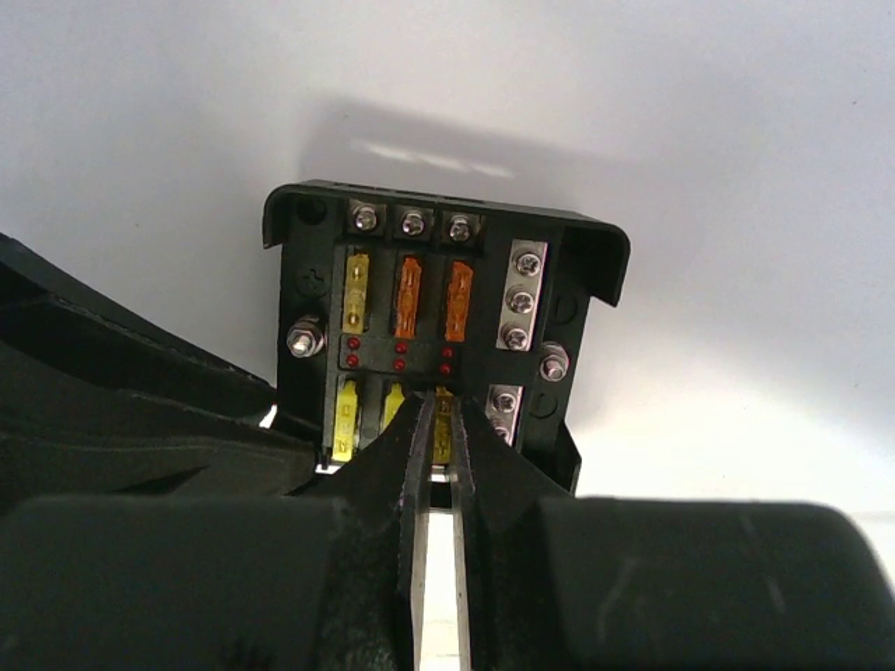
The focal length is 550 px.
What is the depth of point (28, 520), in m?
0.032
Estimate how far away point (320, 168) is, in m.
0.156
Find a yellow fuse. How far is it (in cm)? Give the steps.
Location: (358, 262)
Endpoints: (353, 333), (358, 253)
Apparent size = √((358 - 353)² + (333 - 253)²) = 80 px
Real size ≈ 2.1 cm
Depth = focal length × real size / apparent size = 550 × 2.1 / 80 = 14.4 cm
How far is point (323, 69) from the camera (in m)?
0.148
